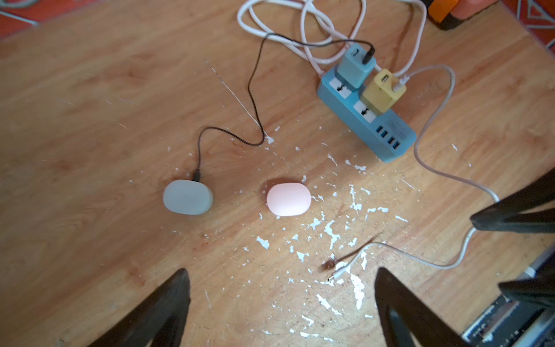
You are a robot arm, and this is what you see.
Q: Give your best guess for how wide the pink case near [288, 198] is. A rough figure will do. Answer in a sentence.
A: The estimated width of the pink case near [288, 198] is 40 millimetres.
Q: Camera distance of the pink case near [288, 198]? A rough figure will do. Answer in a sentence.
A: Along the camera's viewing axis, the pink case near [288, 198] is 255 millimetres out.
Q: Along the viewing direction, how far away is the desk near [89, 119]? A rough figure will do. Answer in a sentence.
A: The desk near [89, 119] sits 293 millimetres from the camera.
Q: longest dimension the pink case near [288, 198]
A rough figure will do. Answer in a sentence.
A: End to end, the pink case near [288, 198] spans about 59 millimetres.
